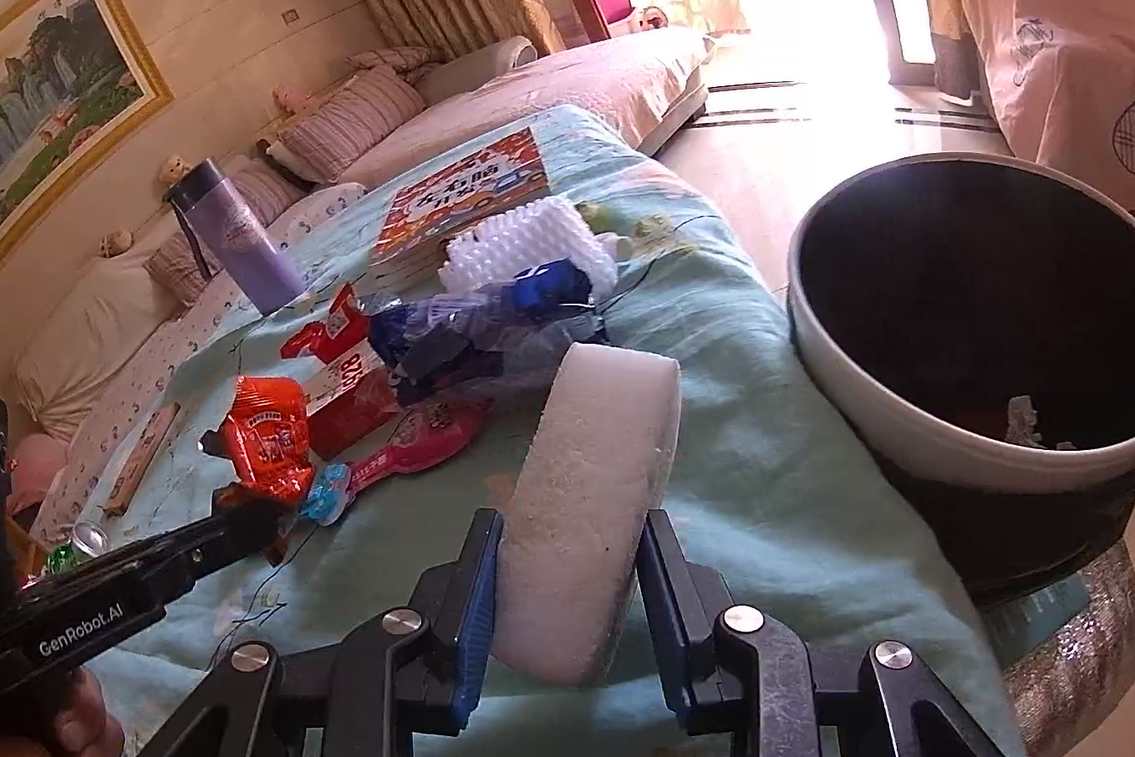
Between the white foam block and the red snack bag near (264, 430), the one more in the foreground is the white foam block.
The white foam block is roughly 1 in across.
